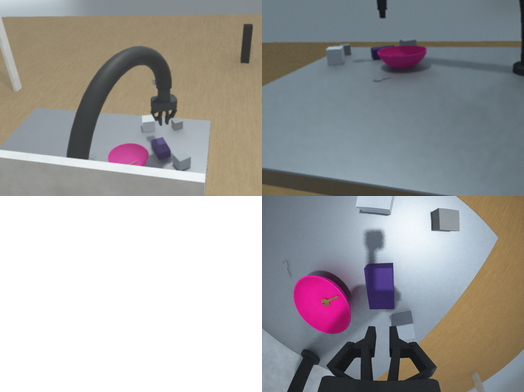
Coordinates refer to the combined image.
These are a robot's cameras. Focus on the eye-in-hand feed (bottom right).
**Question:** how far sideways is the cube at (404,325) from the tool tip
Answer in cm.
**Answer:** 3.6 centimetres to the right

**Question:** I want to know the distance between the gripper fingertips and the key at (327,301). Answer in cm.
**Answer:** 19.2 centimetres

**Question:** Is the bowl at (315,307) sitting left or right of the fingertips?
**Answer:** Left

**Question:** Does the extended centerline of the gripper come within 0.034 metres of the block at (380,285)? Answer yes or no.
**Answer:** Yes

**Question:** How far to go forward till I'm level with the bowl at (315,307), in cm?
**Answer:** 12.5 centimetres

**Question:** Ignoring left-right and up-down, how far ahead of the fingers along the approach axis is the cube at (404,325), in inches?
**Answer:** 3.2 inches

